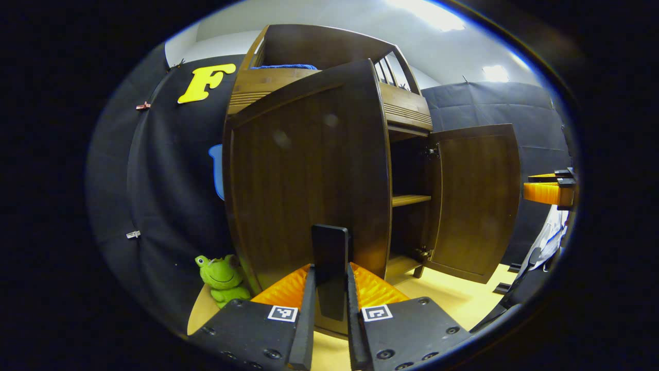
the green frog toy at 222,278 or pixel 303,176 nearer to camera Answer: Pixel 303,176 is nearer the lens.
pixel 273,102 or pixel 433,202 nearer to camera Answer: Pixel 273,102 is nearer the lens.
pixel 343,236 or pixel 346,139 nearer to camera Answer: Pixel 343,236 is nearer the lens.
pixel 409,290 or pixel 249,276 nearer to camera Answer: Pixel 249,276 is nearer the lens.
